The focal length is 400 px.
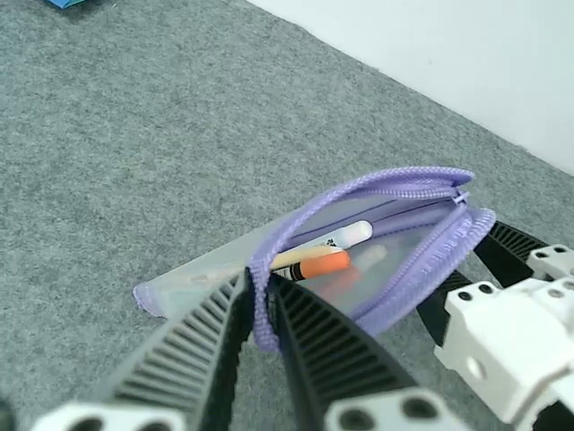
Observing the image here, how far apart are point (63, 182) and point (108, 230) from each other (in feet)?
0.172

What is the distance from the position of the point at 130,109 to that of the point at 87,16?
113mm

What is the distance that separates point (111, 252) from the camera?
11.94 inches

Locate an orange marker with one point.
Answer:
[319, 265]

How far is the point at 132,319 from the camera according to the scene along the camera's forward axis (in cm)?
28.8

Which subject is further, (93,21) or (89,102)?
(93,21)

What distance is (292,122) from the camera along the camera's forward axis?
1.346 feet

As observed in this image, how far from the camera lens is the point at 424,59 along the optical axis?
46.1 cm

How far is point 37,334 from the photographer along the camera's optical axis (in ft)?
0.875

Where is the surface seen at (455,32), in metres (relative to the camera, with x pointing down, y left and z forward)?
(-0.191, -0.179, 0.426)

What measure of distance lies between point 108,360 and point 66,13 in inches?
12.62

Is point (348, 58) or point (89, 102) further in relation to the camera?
point (348, 58)

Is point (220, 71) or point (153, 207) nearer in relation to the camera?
point (153, 207)

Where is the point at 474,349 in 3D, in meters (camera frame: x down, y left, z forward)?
(0.053, -0.075, 0.161)

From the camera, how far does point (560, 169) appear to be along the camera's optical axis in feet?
1.692

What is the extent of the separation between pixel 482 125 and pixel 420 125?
0.319ft

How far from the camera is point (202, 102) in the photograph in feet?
1.270

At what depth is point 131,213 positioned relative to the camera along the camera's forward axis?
12.62 inches

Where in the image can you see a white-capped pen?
(348,236)
